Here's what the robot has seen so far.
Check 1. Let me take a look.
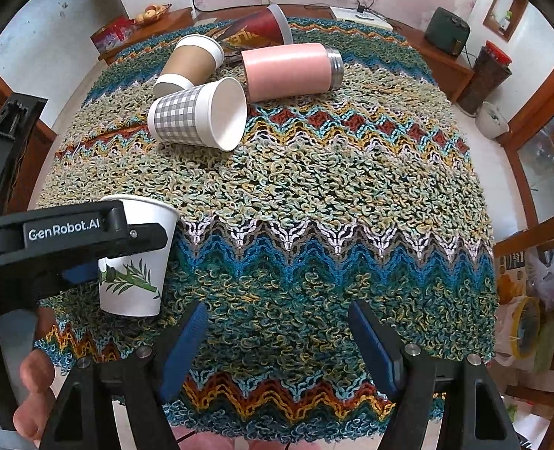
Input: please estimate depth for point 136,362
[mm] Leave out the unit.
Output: 63
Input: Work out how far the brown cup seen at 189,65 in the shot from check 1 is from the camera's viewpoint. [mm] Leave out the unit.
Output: 208
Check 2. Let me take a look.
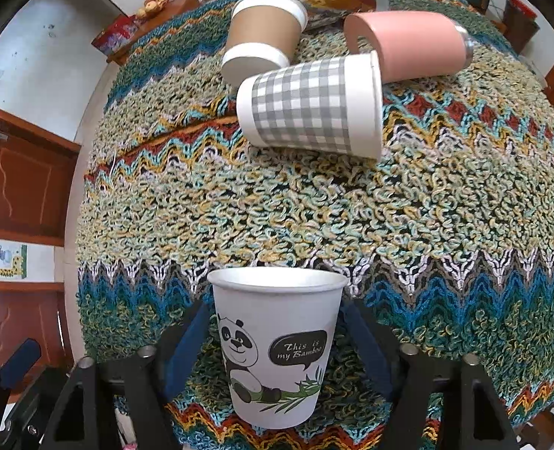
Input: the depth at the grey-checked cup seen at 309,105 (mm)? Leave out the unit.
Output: 111
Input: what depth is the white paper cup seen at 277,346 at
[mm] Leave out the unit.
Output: 87
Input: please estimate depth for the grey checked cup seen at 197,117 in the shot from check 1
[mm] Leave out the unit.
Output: 173
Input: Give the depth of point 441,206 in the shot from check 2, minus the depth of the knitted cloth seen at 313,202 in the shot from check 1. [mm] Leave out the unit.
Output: -69
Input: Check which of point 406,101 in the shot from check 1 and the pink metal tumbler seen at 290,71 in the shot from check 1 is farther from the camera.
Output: point 406,101 in the shot from check 1
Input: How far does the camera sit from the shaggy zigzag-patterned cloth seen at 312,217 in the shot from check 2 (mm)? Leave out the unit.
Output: 157
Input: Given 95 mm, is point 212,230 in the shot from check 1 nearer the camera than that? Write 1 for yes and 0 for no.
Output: 0
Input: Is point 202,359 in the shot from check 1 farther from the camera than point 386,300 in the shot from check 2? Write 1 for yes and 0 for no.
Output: 1
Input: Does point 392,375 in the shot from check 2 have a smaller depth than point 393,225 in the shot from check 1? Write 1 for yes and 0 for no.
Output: 1
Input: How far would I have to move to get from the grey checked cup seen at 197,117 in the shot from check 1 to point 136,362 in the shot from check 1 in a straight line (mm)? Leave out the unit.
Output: 179
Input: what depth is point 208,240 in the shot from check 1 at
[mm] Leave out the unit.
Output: 199
